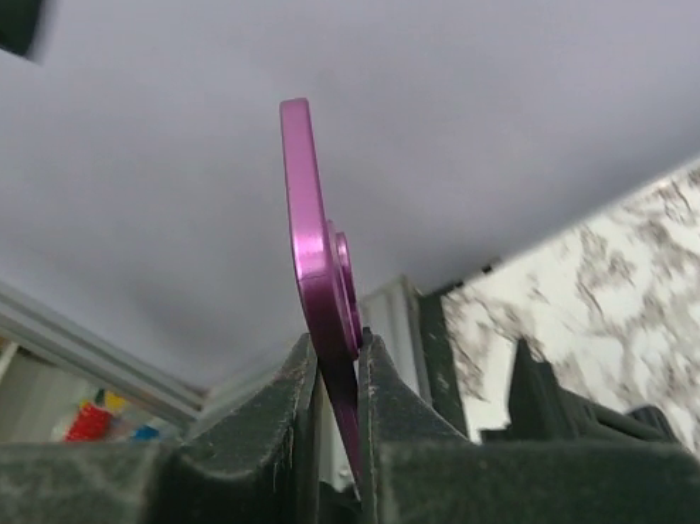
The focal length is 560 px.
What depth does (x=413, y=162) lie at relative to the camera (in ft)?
1.50

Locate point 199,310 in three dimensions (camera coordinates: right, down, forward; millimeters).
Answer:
(-152, 50, 566)

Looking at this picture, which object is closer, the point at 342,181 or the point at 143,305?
the point at 342,181

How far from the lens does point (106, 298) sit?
21.51 inches

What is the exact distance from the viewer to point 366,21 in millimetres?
384

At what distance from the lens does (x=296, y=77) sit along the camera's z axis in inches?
16.06

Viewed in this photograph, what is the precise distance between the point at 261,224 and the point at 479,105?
0.21 meters

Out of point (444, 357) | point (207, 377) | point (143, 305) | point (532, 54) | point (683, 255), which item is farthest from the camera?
point (207, 377)

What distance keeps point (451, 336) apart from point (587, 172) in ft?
0.59

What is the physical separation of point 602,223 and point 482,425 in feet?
0.61

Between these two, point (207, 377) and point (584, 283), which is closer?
point (584, 283)

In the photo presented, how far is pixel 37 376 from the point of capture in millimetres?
2196

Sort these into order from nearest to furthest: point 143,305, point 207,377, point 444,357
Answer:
point 444,357
point 143,305
point 207,377

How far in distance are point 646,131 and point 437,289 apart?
22.7 cm

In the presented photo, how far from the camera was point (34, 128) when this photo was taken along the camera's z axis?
0.43m

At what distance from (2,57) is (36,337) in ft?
0.83

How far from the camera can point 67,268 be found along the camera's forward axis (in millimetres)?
517

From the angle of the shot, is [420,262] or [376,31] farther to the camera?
[420,262]

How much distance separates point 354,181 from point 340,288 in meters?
0.36

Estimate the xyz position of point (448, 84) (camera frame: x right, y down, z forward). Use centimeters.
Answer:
(7.3, -13.2, 41.4)

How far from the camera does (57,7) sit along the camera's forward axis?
37.0cm

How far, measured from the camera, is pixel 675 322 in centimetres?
35.0

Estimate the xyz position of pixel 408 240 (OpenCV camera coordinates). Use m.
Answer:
(0.054, -0.020, 0.513)
